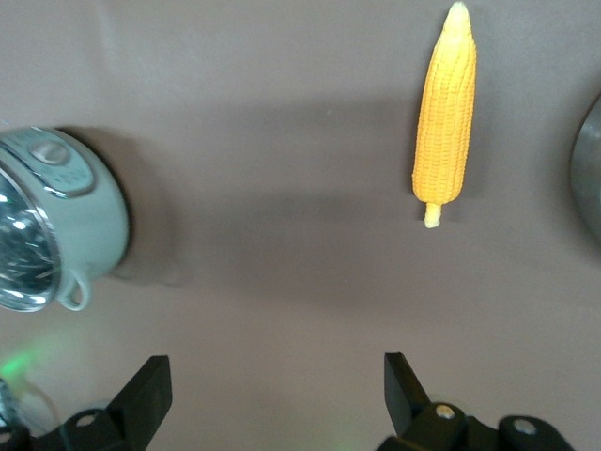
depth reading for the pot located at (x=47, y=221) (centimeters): 43
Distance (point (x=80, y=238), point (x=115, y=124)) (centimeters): 17
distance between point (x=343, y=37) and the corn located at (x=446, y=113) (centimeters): 14
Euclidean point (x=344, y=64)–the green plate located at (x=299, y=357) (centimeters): not in frame
